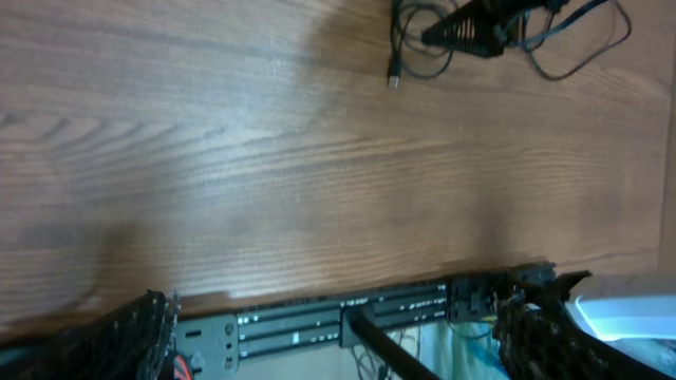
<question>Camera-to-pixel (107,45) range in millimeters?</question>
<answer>Approximately 324 millimetres.</answer>
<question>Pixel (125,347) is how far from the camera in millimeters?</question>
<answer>77 millimetres from the camera.</answer>
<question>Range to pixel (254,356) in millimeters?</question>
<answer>387 millimetres, roughly.</answer>
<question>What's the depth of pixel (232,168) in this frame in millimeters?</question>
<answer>It's roughly 381 millimetres from the lens.</answer>
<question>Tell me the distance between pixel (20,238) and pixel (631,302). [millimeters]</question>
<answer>Looks like 570 millimetres.</answer>
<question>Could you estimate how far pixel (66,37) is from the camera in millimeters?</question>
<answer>Roughly 311 millimetres from the viewpoint.</answer>
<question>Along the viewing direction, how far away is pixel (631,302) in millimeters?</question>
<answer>Depth: 324 millimetres.</answer>
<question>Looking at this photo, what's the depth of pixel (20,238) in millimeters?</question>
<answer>Its depth is about 307 millimetres.</answer>
